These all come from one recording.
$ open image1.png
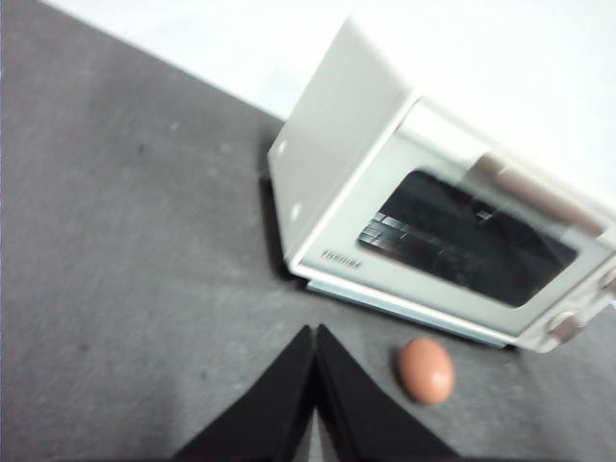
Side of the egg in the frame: right.
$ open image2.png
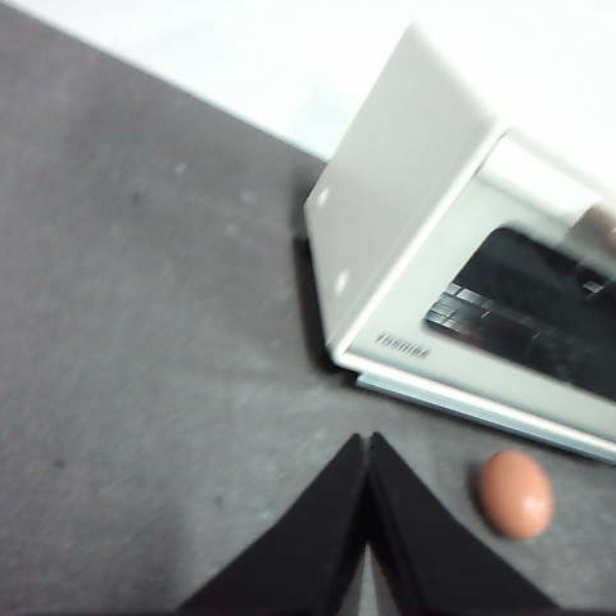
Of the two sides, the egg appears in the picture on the right.
